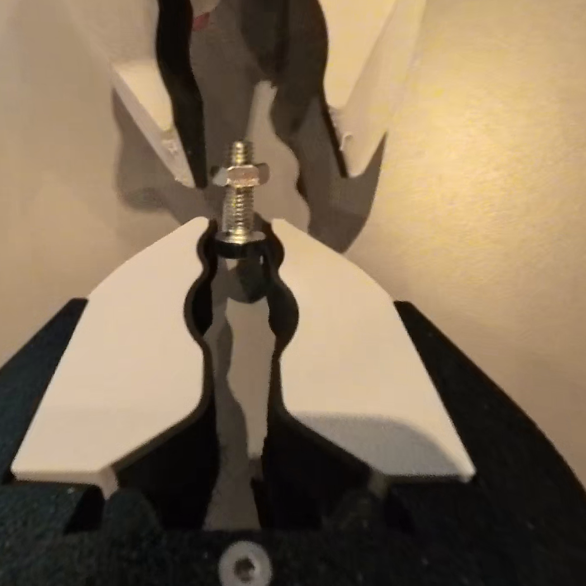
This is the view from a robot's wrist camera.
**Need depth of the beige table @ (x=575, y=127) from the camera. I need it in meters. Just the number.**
0.136

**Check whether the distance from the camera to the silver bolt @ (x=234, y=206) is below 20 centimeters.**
yes

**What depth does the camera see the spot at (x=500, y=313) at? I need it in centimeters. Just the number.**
13.7

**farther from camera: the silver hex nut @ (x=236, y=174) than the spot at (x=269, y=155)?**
no

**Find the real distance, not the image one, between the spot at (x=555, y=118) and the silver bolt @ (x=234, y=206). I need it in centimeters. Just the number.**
9.8

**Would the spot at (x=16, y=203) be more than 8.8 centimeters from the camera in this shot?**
yes

